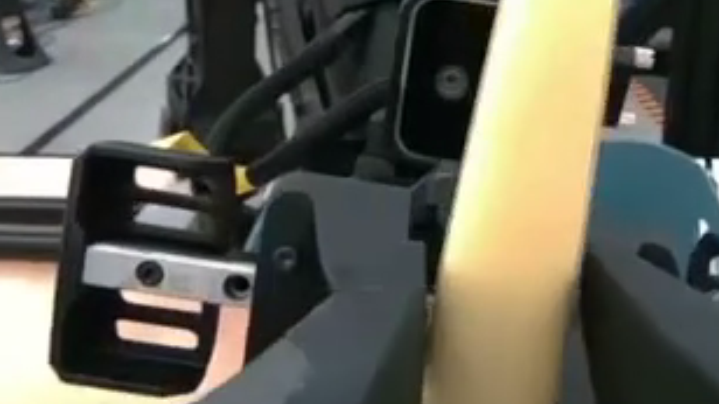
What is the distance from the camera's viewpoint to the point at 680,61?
478mm

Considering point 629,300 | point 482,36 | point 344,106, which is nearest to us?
point 629,300

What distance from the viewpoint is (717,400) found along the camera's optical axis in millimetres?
66

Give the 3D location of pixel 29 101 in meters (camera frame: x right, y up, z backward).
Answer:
(-1.330, 0.413, -3.194)

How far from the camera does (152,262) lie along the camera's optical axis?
0.185m

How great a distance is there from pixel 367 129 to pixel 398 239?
0.345 feet

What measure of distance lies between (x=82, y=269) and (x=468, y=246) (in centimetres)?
11.6

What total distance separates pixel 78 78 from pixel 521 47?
11.702 feet

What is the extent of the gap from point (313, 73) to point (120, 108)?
2.985m

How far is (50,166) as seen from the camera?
2.609 feet

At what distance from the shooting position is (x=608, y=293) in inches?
3.68

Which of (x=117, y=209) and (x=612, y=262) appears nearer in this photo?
(x=612, y=262)

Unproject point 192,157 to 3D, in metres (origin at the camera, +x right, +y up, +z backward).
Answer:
(-0.039, 0.011, -0.184)

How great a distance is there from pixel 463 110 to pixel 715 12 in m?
0.339

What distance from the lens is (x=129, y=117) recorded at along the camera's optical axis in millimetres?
2992

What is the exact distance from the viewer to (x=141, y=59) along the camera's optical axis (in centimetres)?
358.1

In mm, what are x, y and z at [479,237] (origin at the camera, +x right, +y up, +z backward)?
(16, -5, -100)

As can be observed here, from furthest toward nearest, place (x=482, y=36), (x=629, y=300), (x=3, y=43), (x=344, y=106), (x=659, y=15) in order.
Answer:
(x=3, y=43) > (x=659, y=15) > (x=344, y=106) > (x=482, y=36) > (x=629, y=300)

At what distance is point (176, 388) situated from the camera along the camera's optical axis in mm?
197

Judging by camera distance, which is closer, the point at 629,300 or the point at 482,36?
the point at 629,300

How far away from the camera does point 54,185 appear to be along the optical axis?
29.72 inches

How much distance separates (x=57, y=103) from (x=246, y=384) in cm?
333.1

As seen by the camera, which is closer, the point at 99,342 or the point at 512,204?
the point at 512,204
